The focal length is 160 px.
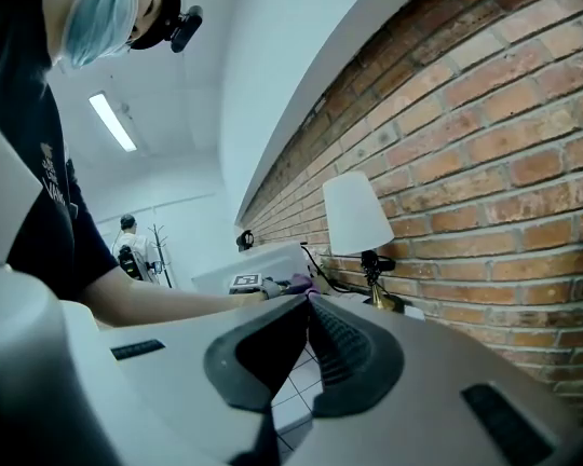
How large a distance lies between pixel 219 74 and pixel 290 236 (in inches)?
83.81

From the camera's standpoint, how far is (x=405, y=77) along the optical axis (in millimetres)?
214

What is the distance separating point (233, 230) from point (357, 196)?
3.114 m

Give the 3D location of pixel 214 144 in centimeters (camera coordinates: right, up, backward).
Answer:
(-157.5, 173.4, -284.5)

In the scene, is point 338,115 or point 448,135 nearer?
point 448,135

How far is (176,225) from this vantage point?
2.745 m

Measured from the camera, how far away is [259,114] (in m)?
0.640

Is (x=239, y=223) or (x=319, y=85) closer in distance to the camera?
(x=319, y=85)

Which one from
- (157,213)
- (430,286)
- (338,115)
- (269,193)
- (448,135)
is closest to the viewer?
(448,135)

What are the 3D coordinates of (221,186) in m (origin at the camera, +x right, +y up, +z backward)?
(-1.418, 0.923, -3.106)

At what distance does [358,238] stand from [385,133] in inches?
10.88

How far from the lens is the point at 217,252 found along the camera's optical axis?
9.891 ft

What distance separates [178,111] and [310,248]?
2.685m

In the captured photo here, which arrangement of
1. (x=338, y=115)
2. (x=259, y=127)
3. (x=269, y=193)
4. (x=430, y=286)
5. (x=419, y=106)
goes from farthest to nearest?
(x=269, y=193) → (x=259, y=127) → (x=338, y=115) → (x=430, y=286) → (x=419, y=106)

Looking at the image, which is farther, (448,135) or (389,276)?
(389,276)

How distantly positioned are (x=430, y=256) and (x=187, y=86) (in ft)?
8.907

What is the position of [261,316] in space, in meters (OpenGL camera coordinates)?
(-0.016, -0.045, -0.083)

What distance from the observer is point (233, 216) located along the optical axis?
271.4 centimetres

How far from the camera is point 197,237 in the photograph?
288.5 cm

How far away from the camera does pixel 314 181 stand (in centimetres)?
65.5

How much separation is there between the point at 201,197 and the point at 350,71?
3.254 metres

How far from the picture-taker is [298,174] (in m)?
0.755

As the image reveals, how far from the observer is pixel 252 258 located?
0.424 m
